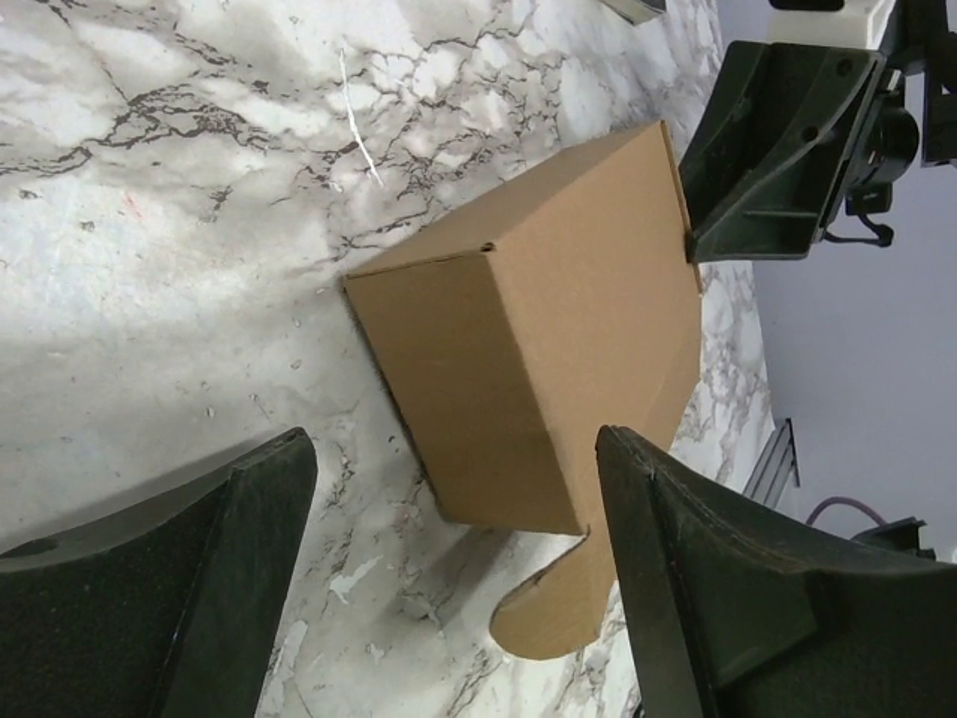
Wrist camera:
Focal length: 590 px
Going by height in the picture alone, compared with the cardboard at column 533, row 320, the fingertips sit lower.
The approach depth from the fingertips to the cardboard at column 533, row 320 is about 2.8 centimeters.
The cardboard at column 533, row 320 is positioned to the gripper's right.
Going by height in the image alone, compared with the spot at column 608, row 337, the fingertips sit lower.
